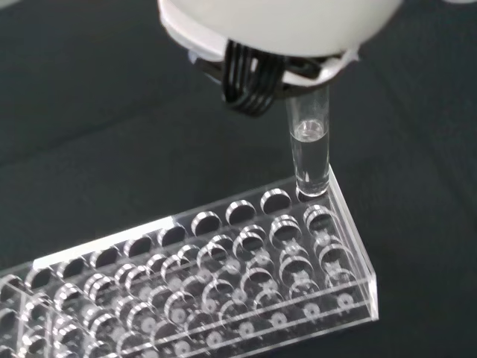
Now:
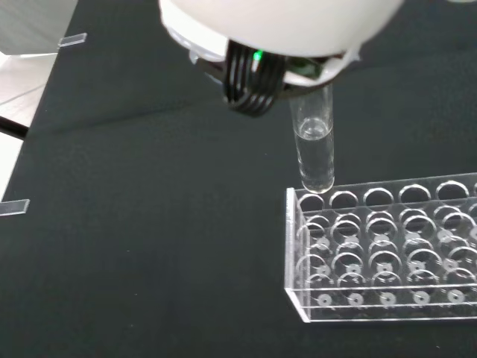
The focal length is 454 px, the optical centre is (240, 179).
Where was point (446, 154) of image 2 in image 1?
[184, 198]
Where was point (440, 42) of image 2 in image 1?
[183, 89]
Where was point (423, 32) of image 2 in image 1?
[169, 81]
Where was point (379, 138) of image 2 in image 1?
[126, 193]
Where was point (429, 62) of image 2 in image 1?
[173, 109]
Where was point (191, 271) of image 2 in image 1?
out of view
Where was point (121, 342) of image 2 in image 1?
out of view
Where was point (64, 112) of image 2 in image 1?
out of view
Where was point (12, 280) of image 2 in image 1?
out of view
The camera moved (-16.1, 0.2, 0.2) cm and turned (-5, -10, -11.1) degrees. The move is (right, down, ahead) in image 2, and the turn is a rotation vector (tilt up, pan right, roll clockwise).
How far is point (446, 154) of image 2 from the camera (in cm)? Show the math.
Same point in image 1: (184, 198)
Lens distortion: small
Corrected for the turn = (184, 198) rotated by (5, 10, 11.1) degrees = (264, 155)
Disparity in x = 264 - 446 = -182 px
Pixels from centre = 264 - 240 = 24 px
Depth = (focal length · move right - pixels from centre · move ahead) / disparity = (454 · (-16.1) - 24 · 0.2) / (-182) = (-7309.4 - 4.8) / (-182) = -7314.2 / (-182) = 40.2 cm
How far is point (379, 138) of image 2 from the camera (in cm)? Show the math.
Same point in image 1: (126, 193)
Lens distortion: small
Corrected for the turn = (126, 193) rotated by (5, 10, 11.1) degrees = (210, 140)
Disparity in x = 210 - 379 = -169 px
Pixels from centre = 210 - 240 = -30 px
Depth = (focal length · move right - pixels from centre · move ahead) / disparity = (454 · (-16.1) - (-30) · 0.2) / (-169) = (-7309.4 - (-6)) / (-169) = -7303.4 / (-169) = 43.2 cm
